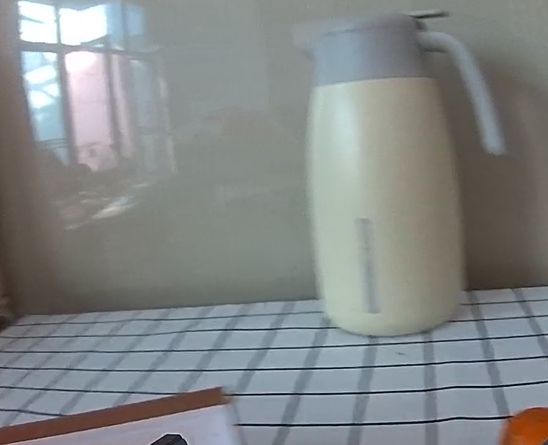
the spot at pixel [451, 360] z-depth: 37.7 cm
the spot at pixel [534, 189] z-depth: 50.7 cm
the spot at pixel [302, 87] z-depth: 55.6 cm
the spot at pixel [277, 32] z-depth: 55.4 cm
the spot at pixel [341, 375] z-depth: 38.3 cm
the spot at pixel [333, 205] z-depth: 43.5 cm
